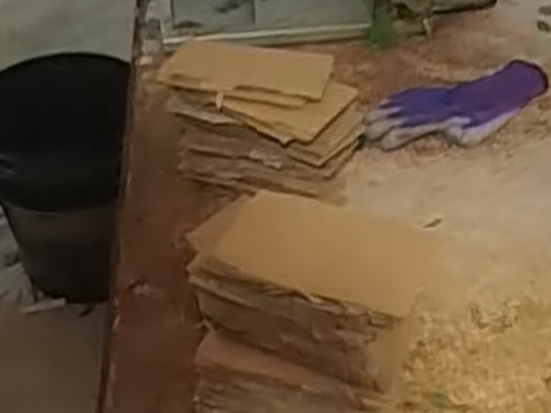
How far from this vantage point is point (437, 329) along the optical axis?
30.45 inches

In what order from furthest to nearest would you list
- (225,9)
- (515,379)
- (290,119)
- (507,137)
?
(225,9)
(507,137)
(290,119)
(515,379)

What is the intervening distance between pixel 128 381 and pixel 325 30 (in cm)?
51.5

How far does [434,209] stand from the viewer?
891 millimetres

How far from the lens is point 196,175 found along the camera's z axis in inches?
34.74

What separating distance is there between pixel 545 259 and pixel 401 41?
0.381m

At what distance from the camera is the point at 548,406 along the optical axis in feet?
2.305

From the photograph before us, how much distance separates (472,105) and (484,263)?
0.228 metres

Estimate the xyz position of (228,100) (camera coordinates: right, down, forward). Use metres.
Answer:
(-0.040, -0.093, 0.811)

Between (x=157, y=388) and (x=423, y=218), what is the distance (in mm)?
295

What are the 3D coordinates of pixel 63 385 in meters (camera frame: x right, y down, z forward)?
(-0.427, 0.364, 1.863)

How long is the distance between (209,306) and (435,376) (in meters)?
0.215

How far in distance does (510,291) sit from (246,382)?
27.4cm

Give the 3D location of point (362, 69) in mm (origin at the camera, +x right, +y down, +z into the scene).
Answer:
(102, -159, 1060)

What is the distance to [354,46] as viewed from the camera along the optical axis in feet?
3.521

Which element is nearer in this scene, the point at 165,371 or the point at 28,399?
the point at 165,371

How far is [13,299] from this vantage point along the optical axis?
1849mm

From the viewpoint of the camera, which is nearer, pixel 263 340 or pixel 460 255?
pixel 263 340

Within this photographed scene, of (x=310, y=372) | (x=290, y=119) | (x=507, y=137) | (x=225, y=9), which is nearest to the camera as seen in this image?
(x=310, y=372)

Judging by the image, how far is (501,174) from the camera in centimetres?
91.5

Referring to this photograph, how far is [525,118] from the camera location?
98.7 centimetres

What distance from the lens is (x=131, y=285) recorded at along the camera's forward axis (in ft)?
2.627
